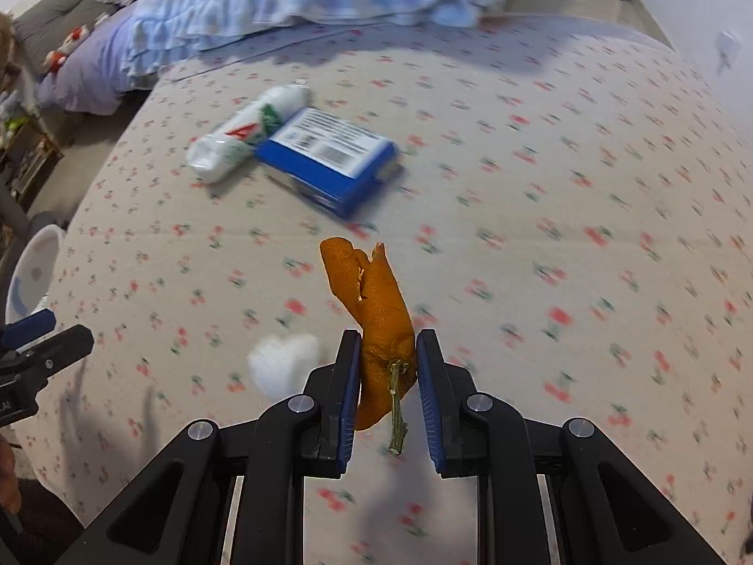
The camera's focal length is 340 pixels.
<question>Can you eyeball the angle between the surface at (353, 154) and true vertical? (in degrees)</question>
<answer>88 degrees</answer>
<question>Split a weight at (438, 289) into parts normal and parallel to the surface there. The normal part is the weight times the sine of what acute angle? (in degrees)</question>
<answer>90 degrees</answer>
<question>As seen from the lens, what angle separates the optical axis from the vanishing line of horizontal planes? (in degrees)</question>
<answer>66 degrees</answer>
